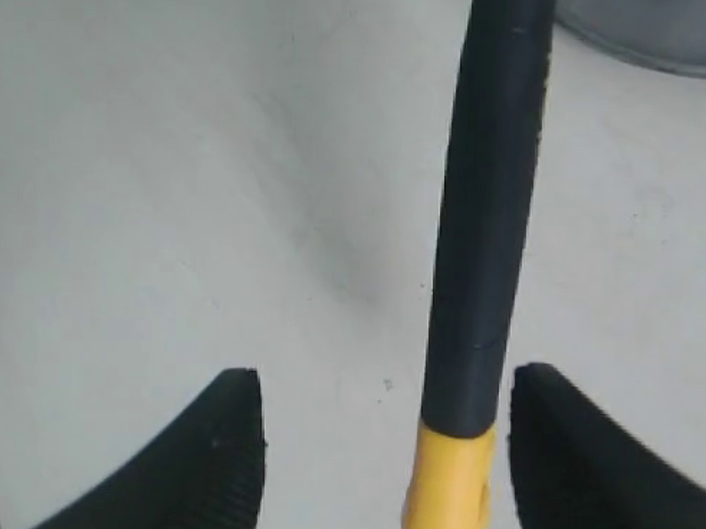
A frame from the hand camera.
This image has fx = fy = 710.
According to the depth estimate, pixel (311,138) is 32 cm from the camera.
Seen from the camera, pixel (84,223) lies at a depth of 36 cm.
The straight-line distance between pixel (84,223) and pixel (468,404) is 27 cm.
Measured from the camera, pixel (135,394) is 33 cm away.
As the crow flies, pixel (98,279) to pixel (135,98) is 10 cm.
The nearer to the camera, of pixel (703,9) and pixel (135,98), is pixel (703,9).
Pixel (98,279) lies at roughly 35 cm from the camera.
